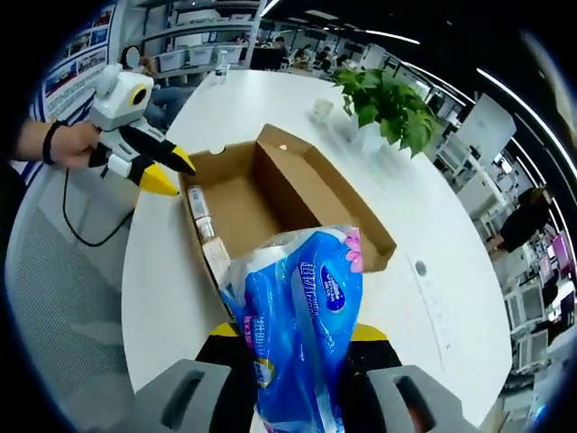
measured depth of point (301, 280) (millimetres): 80
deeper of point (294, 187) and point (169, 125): point (169, 125)
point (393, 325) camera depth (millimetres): 287
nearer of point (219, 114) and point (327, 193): point (327, 193)
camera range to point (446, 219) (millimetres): 535
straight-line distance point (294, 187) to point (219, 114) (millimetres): 504
